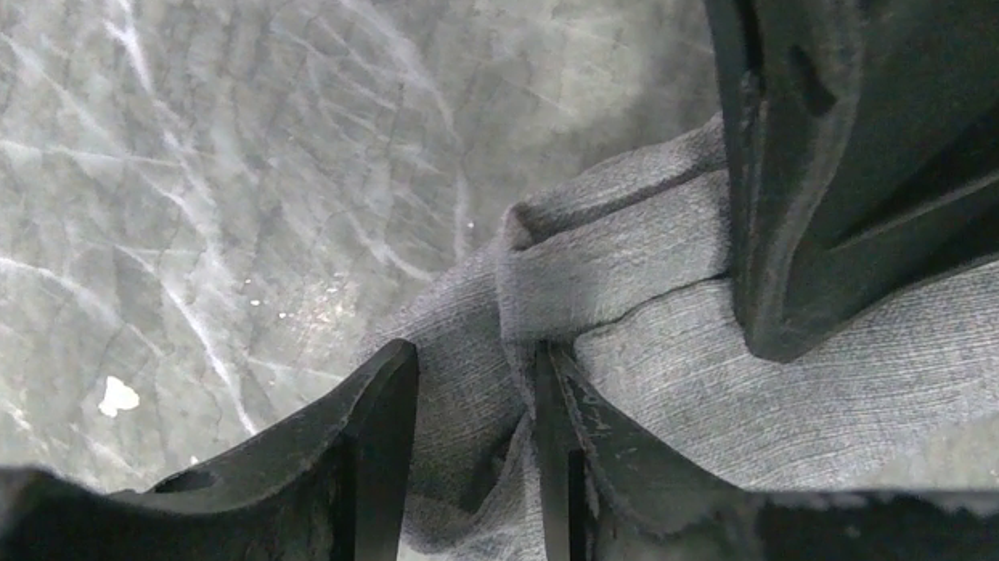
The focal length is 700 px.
I want to know how far the napkin near (627, 267) is from the camera.

About 13.4 cm.

Relative to the hand, does the napkin near (627, 267) fall on the left or right?

Right.

